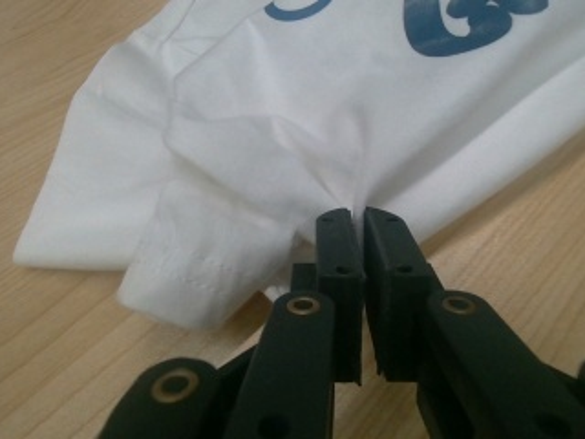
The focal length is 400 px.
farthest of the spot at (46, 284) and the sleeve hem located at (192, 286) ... The spot at (46, 284).
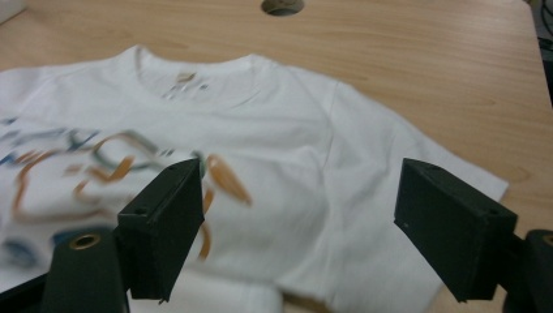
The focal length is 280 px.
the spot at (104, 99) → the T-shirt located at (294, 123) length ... 17 centimetres.
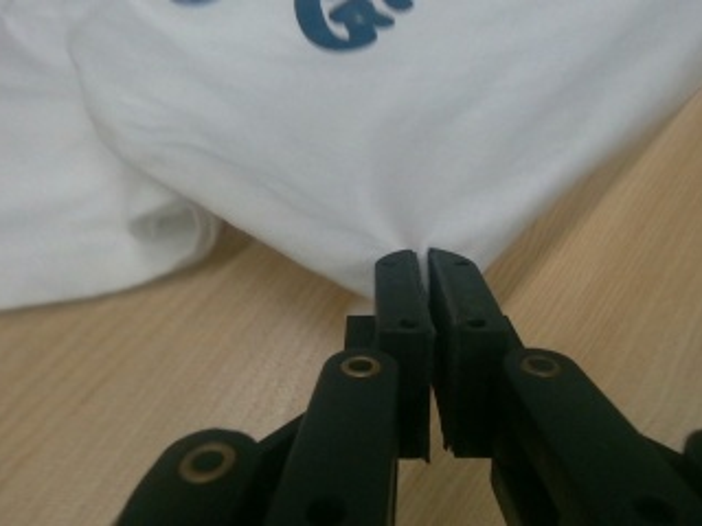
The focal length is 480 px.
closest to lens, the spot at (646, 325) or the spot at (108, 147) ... The spot at (646, 325).
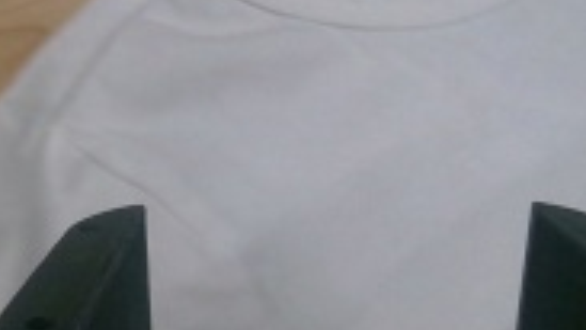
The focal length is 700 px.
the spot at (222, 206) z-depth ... 16 centimetres.
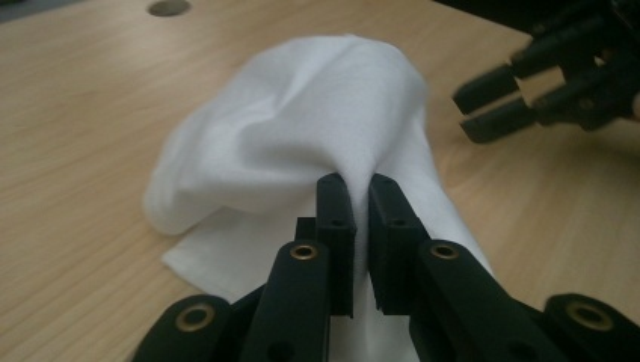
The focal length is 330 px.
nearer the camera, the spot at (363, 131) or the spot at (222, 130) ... The spot at (363, 131).
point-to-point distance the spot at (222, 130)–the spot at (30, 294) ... 14 centimetres.
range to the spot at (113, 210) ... 21 centimetres.
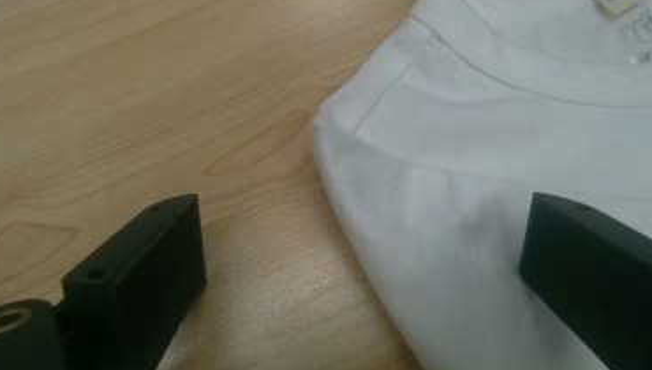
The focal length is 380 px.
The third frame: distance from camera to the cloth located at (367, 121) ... 17 centimetres.
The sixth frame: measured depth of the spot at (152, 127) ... 12 centimetres.
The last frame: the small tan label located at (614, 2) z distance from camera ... 15 centimetres.
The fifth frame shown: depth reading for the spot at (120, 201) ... 21 centimetres.
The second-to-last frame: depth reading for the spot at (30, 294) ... 17 centimetres.
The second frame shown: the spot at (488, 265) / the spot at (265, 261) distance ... 11 centimetres.
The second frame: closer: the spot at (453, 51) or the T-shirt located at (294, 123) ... The T-shirt located at (294, 123).
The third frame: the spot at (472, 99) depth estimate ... 17 centimetres.
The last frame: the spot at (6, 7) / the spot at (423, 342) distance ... 18 centimetres.
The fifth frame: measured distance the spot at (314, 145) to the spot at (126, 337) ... 14 centimetres.
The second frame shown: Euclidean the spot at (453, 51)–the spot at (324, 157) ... 17 centimetres.
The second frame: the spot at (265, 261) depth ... 16 centimetres.
